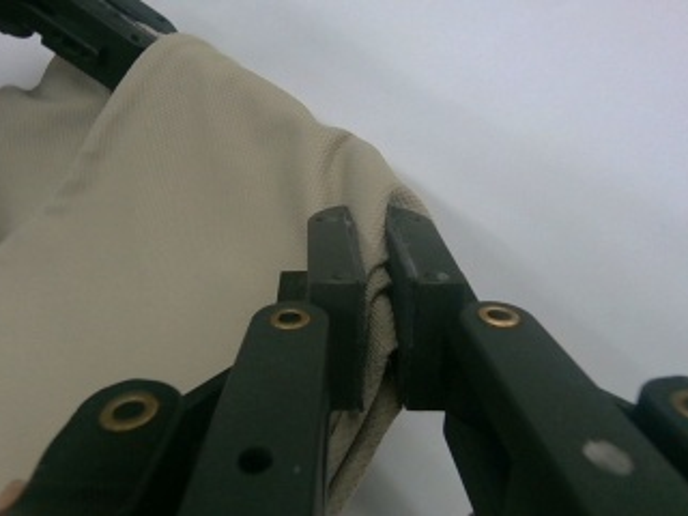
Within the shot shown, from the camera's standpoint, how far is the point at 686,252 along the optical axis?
0.523 ft

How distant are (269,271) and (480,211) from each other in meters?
0.086

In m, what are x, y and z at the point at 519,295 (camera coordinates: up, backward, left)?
(-0.013, -0.157, -0.058)

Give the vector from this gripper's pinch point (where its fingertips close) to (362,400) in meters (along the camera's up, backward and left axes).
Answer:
(-0.020, 0.027, 0.003)

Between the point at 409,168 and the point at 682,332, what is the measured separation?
0.108m

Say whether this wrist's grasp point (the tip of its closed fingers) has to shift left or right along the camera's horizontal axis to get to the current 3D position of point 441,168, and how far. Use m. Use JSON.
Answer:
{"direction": "right", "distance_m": 0.034}

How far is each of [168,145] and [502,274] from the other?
0.403 feet

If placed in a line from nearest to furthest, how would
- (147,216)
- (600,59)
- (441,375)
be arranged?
(441,375)
(147,216)
(600,59)

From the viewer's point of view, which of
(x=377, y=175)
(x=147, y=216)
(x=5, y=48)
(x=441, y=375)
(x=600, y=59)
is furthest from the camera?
(x=5, y=48)

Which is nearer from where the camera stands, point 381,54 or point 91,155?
point 91,155

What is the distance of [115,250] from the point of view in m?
0.168

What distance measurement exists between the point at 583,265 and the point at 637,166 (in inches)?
2.12

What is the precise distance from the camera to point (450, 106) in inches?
8.36

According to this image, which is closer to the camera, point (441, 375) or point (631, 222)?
point (441, 375)

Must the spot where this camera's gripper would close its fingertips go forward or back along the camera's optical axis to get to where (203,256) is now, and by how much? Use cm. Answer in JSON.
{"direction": "forward", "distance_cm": 4.0}

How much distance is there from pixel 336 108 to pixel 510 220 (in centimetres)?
9.7

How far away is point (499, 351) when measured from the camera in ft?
0.214

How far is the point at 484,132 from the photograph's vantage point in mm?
201

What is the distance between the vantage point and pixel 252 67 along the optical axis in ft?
0.806

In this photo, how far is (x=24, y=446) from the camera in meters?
0.140

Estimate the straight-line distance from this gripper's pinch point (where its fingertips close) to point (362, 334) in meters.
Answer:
0.031

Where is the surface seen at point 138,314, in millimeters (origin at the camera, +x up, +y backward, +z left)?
(-19, -156, 69)

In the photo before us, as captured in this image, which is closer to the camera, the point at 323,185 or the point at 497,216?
the point at 323,185

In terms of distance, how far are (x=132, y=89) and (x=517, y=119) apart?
0.155 meters

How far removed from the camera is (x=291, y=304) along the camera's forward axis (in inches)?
2.97

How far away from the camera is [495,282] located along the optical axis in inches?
6.31

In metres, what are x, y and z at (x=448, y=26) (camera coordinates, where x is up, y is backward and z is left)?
(0.122, -0.247, -0.055)
